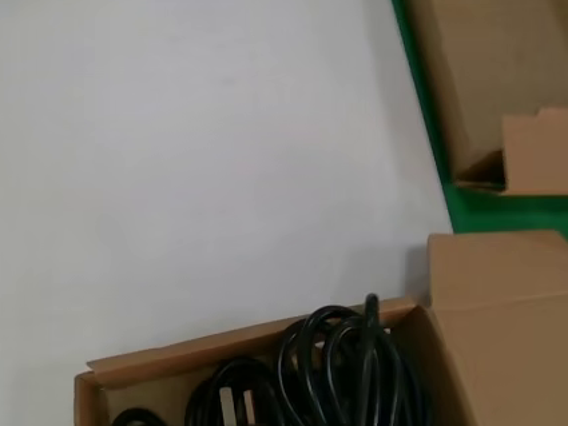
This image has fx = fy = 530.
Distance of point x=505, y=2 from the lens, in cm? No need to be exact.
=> 50
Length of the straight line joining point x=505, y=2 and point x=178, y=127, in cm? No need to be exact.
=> 32
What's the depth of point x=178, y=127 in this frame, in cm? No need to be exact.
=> 38
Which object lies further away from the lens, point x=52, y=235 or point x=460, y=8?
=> point x=460, y=8
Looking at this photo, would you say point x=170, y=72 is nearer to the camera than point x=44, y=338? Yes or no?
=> no
